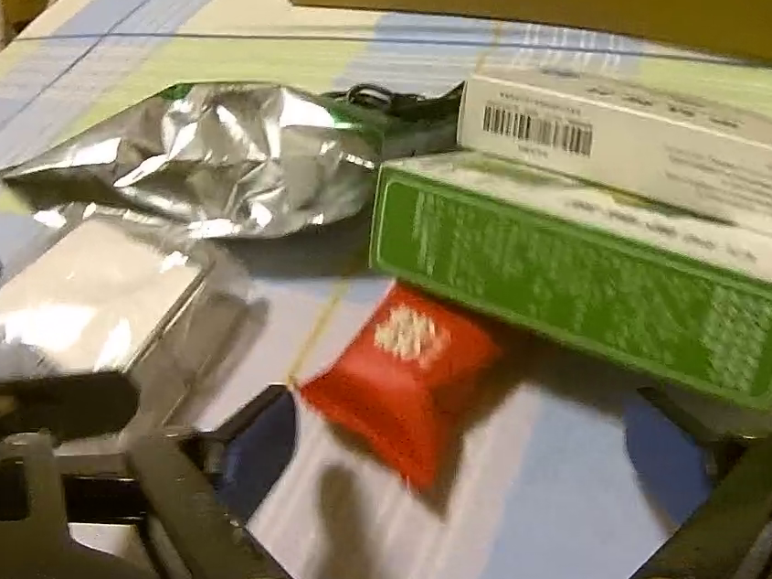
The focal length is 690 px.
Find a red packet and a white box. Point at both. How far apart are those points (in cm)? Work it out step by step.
Red packet: at (403, 383), depth ≈ 16.6 cm
White box: at (727, 165), depth ≈ 17.9 cm
Gap in the image plane ≈ 10.4 cm
Depth gap = 17.9 - 16.6 = 1.3 cm
Total distance = sqrt(gap in the image plane^2 + depth gap^2) = sqrt(10.4^2 + 1.3^2) = 10.5 cm
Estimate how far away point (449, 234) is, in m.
0.174
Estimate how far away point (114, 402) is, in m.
0.151
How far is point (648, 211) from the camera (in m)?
0.178
